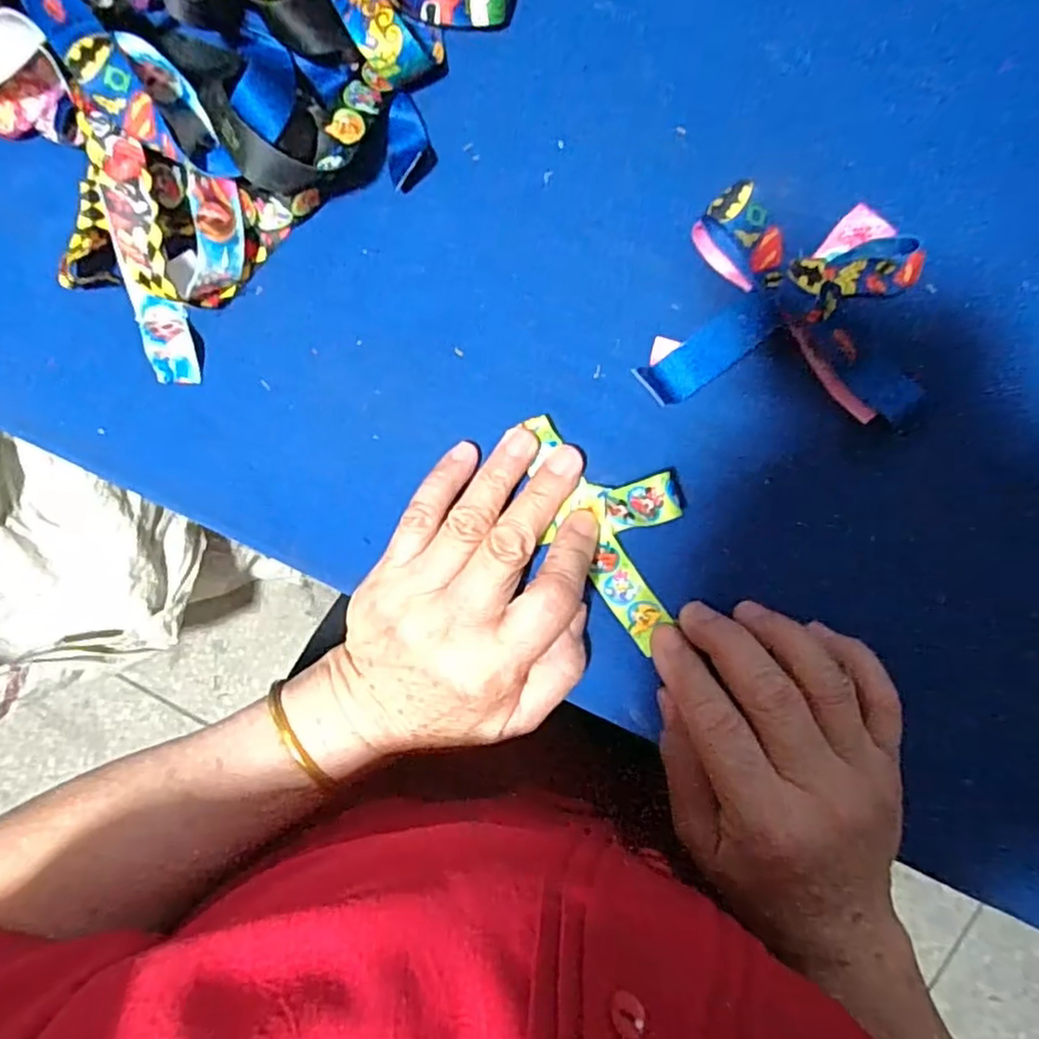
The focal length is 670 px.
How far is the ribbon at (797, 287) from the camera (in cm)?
28.3
